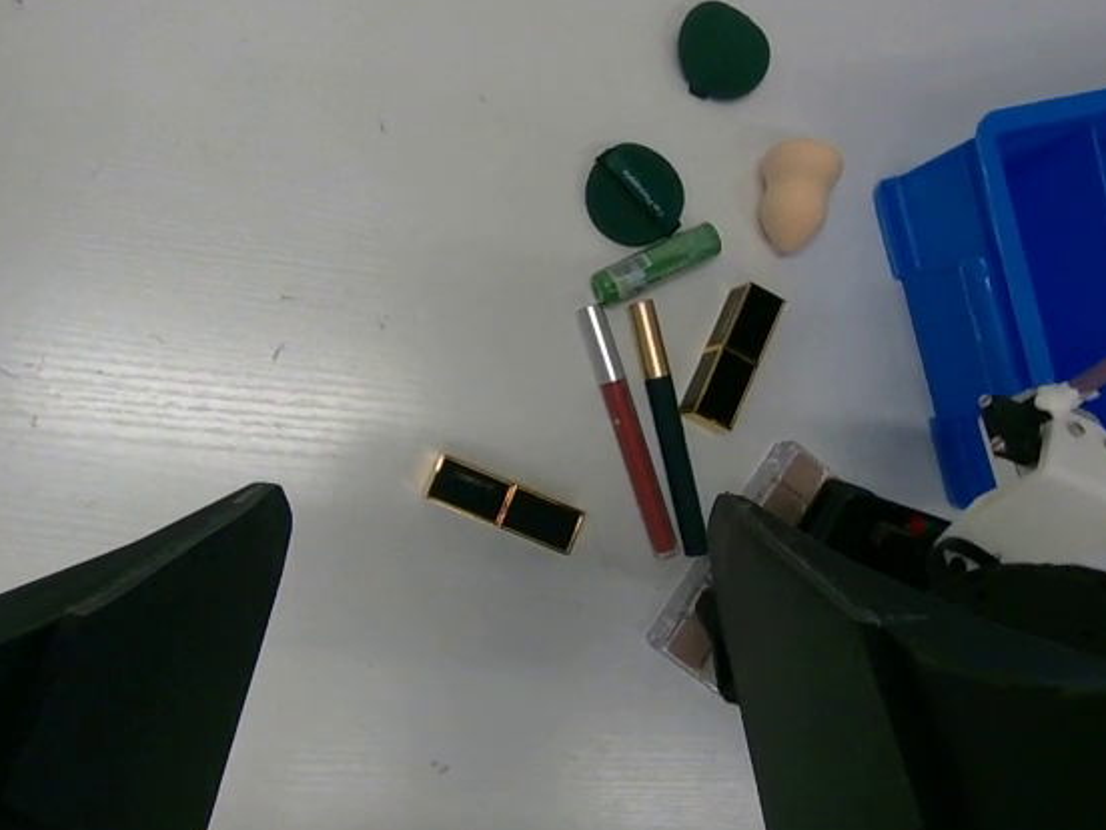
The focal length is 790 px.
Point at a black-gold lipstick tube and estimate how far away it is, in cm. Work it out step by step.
Position in the image: (660, 389)
Edges: (640, 301), (698, 553)
Span in the image = sqrt((698 - 640)^2 + (553 - 301)^2) = 259 px
Physical span: about 13.0 cm
Distance = focal length * physical span / span in the image = 790 * 13.0 / 259 = 39.7 cm
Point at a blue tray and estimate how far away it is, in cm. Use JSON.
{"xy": [1078, 169], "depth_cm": 40.0}
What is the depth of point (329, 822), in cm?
36.4
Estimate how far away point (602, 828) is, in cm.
39.0
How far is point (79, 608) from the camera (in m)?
0.09
